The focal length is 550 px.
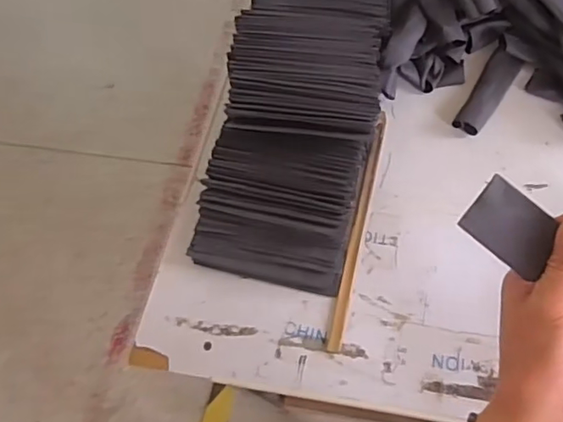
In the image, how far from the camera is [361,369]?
20.96 inches

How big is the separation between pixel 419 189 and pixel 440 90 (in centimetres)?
13.1

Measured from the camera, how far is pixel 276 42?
579 mm

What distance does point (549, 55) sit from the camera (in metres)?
0.594

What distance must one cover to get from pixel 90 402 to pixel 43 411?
0.322 ft

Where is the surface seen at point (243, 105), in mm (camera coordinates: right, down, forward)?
(-38, -110, 571)

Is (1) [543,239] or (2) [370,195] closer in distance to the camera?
(1) [543,239]

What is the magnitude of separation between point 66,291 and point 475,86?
1.227m

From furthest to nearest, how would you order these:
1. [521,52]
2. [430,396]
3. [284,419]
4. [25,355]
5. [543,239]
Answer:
[25,355]
[284,419]
[521,52]
[430,396]
[543,239]

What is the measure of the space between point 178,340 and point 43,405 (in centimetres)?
94.1

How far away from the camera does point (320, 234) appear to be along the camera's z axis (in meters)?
0.551

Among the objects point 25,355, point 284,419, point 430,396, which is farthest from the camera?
point 25,355

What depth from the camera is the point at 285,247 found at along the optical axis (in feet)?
1.845

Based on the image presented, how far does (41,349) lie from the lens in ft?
4.501

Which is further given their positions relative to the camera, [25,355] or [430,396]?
[25,355]

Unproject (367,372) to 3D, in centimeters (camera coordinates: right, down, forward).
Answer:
(8.3, 15.0, 53.1)

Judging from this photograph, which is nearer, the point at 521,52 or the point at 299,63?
the point at 299,63

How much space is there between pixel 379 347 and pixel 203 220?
0.217 meters

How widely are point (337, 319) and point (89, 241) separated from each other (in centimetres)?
119.2

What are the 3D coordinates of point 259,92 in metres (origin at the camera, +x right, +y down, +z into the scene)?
(-0.022, -0.123, 0.569)

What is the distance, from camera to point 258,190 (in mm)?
571

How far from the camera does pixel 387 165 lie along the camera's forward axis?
0.607 m

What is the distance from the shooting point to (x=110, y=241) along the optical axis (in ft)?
5.219
